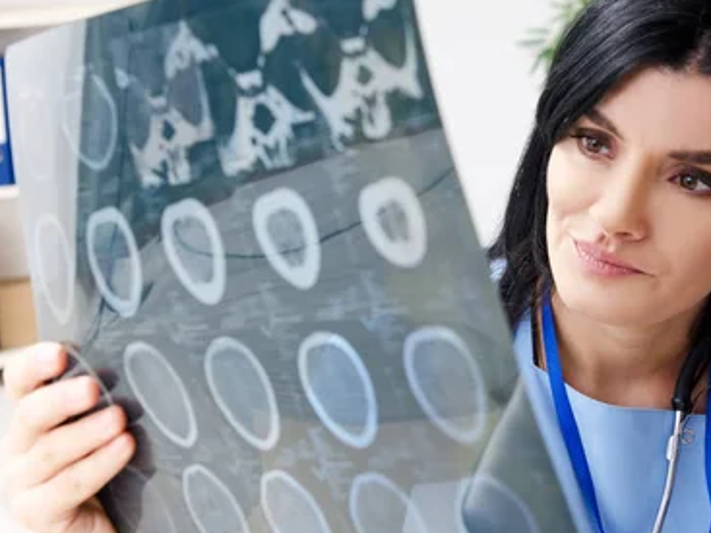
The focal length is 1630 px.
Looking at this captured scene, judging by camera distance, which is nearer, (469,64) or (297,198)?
(297,198)

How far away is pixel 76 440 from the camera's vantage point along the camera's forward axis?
2.76ft

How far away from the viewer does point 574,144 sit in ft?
3.41

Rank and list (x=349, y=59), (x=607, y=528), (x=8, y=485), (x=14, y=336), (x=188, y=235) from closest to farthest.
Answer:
(x=349, y=59)
(x=188, y=235)
(x=8, y=485)
(x=607, y=528)
(x=14, y=336)

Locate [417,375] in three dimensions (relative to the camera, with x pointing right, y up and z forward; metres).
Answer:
(0.02, -0.04, 0.60)

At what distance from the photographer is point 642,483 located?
1.13 metres

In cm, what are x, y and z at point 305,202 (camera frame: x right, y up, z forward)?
(-2, 2, 61)

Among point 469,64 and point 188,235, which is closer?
point 188,235

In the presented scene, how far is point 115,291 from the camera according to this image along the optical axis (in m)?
0.77

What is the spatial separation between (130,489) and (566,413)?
385mm

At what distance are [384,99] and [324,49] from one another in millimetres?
33

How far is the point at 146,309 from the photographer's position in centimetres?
75

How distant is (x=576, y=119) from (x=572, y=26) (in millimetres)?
113

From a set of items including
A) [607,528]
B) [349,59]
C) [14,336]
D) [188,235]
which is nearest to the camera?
[349,59]

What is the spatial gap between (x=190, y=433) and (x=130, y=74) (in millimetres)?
174

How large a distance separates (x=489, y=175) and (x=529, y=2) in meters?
0.49

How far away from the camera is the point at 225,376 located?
0.72 metres

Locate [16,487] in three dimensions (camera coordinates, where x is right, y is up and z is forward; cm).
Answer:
(-19, -12, 92)

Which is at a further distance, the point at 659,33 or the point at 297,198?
the point at 659,33

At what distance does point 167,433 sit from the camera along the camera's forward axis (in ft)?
2.58

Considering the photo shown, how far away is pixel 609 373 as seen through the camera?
3.87 feet

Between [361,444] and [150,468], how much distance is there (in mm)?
208

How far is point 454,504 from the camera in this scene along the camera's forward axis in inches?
24.2
